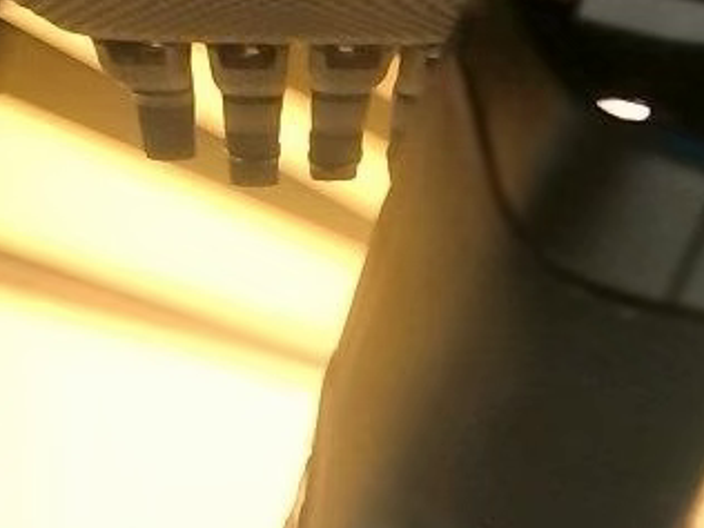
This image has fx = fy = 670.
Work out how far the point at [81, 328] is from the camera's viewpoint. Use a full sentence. The range from the camera to the point at [81, 328] is 518 millimetres.
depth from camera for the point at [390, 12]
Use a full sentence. Relative to the camera, the point at [390, 12] sits at a depth of 78 millimetres.
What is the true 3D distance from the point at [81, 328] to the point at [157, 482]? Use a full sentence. A string stretched from the point at [81, 328] to the point at [157, 482] would measure 141 millimetres.
